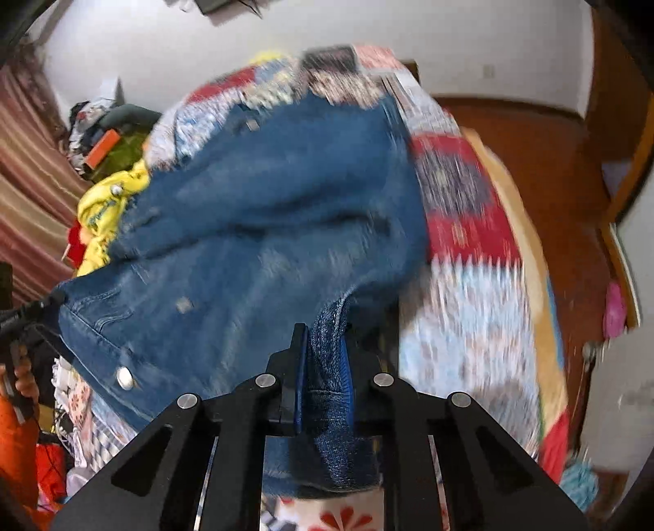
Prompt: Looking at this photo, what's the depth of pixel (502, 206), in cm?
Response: 18.9 cm

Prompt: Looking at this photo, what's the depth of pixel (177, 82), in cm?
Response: 107.3 cm

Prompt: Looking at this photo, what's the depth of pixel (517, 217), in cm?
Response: 18.6 cm

